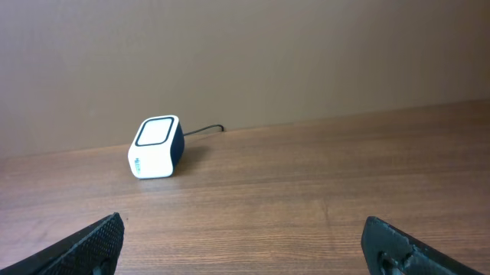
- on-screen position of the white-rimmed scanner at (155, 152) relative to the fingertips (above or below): above
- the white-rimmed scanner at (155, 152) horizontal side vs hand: left
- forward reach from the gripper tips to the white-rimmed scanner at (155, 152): 34.6 cm
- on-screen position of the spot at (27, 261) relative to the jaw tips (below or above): below
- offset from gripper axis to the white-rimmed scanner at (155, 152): left: 16.9 cm, down: 15.3 cm
